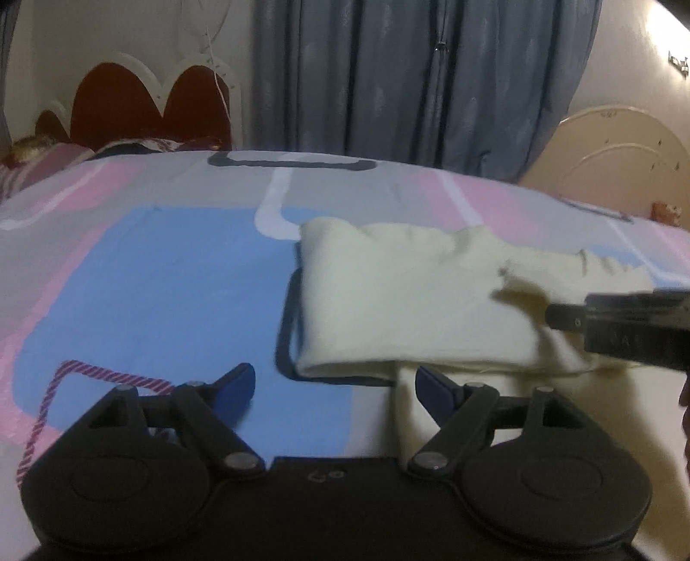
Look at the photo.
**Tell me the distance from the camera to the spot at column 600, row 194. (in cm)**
118.4

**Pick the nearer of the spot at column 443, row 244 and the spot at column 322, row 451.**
spot at column 322, row 451

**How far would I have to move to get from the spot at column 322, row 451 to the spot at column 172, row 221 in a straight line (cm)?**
27.0

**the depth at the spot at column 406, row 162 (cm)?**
124.6

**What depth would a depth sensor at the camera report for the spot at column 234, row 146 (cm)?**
123.6

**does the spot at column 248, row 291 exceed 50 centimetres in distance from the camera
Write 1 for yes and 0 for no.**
0

